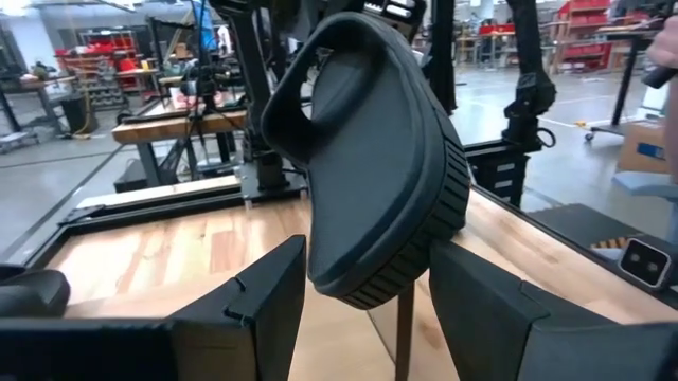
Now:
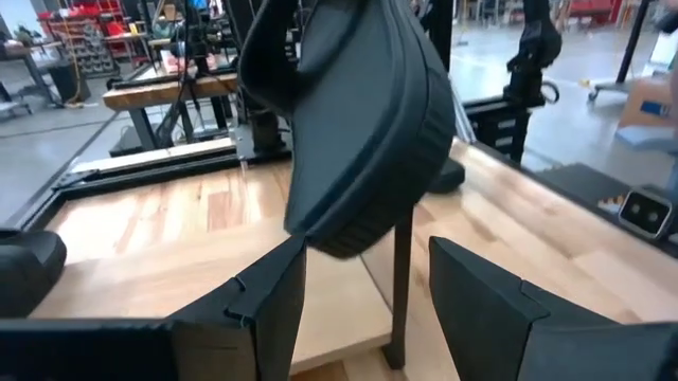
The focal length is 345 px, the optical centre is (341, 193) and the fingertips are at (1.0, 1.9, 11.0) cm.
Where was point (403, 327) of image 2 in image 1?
[406, 373]
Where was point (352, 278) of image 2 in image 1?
[355, 327]
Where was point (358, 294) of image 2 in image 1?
[361, 343]
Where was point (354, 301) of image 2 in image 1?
[356, 349]
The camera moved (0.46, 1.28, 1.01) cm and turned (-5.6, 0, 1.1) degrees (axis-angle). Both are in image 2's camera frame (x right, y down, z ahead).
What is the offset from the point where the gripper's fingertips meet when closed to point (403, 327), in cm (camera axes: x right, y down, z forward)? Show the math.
Match in image 1: (406, 373)
Lens distortion: small
With the camera's turn undone = (406, 373) rotated by (5.6, 0, -1.1) degrees = (406, 331)
Shift in y = 331 - 327 = 4 px, too small to triangulate
Estimated depth ≈ 25.7 cm
Right of the camera = (x - centre x) * depth / focal length = (403 - 341) * 25.7 / 345 = 4.6 cm
Down from the camera = (y - centre y) * depth / focal length = (327 - 193) * 25.7 / 345 = 10.0 cm
Offset = (right, down, depth) - fingertips = (4.6, 10.0, 25.7) - (1.0, 1.9, 11.0) = (3.6, 8.1, 14.7) cm
Would closing now pinch that exact spot? no
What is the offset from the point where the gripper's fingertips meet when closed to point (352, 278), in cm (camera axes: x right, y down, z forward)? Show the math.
Match in image 1: (355, 327)
Lens distortion: small
With the camera's turn undone = (355, 327) rotated by (5.6, 0, -1.1) degrees = (357, 289)
Shift in y = 289 - 278 = 11 px
Pixels from centre = 289 - 193 = 96 px
Depth = (focal length * move down - pixels from centre * move ahead) / shift = (345 * 1.28 - 96 * 1.01) / 11 = (441.6 - 96.96) / 11 = 344.64 / 11 = 31.3 cm
Right of the camera = (x - centre x) * depth / focal length = (352 - 341) * 31.3 / 345 = 1.0 cm
Down from the camera = (y - centre y) * depth / focal length = (278 - 193) * 31.3 / 345 = 7.7 cm
Offset = (right, down, depth) - fingertips = (1.0, 7.7, 31.3) - (1.0, 1.9, 11.0) = (0.0, 5.8, 20.3) cm
Would closing now pinch that exact spot? no
